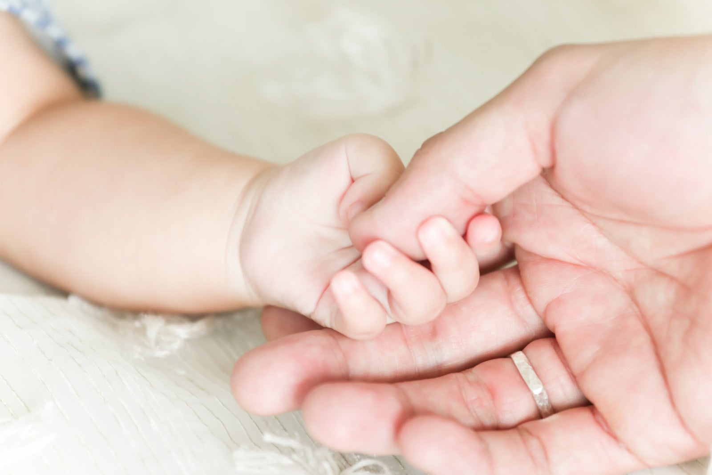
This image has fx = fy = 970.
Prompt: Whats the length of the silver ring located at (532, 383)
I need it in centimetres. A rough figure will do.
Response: Estimated 2 centimetres.

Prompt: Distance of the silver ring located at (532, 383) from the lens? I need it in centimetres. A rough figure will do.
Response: It's roughly 24 centimetres from the lens.

